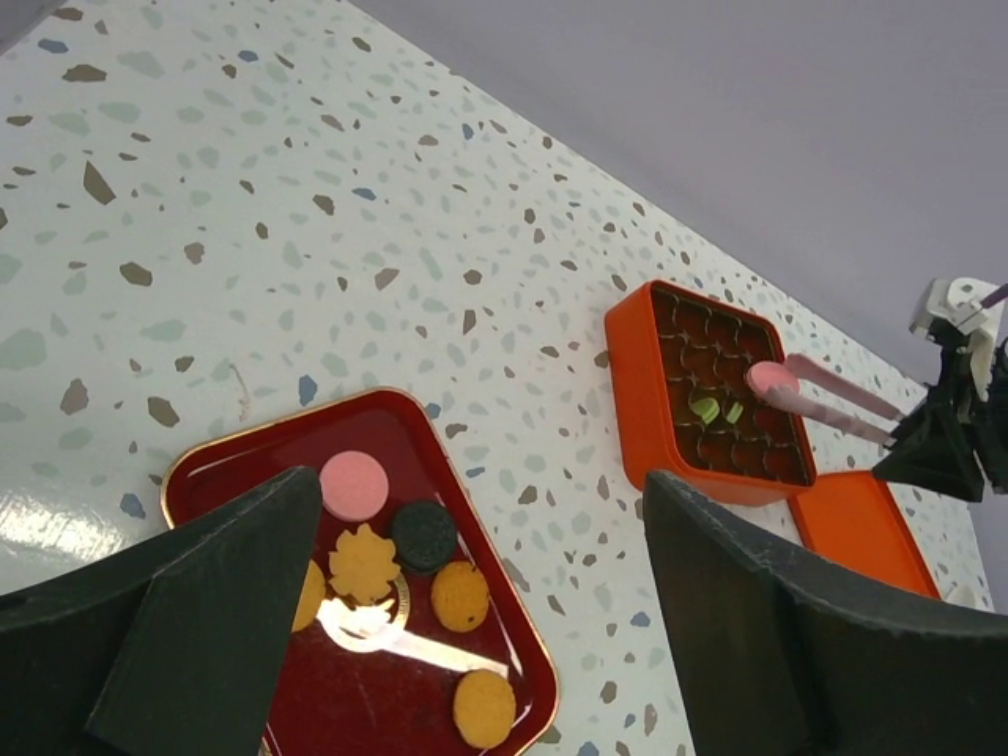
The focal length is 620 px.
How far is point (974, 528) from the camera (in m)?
0.803
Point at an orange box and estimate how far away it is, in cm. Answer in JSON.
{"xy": [684, 347], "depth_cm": 55.8}
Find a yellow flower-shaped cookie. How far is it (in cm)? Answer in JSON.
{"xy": [363, 566], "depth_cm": 35.8}
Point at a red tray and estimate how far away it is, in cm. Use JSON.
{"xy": [344, 701], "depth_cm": 33.5}
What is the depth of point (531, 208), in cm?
59.7
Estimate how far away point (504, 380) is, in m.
0.492
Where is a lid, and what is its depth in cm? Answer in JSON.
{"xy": [848, 518], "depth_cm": 65.7}
